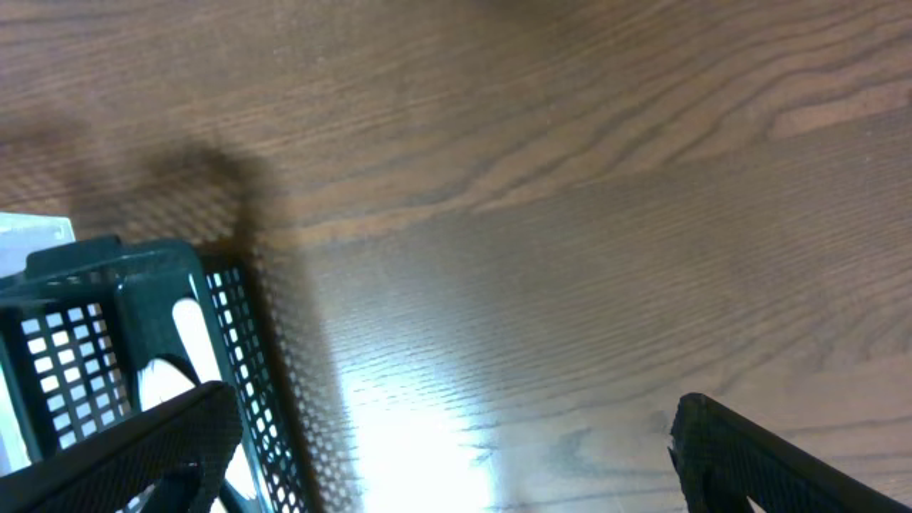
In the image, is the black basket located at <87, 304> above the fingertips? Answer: Yes.
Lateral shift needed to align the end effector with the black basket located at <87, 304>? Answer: 253 millimeters left, more or less.
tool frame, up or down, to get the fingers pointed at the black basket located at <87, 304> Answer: The gripper should go down.
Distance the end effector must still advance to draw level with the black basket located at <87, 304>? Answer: About 200 millimeters, forward only.
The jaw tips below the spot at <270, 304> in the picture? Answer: Yes.
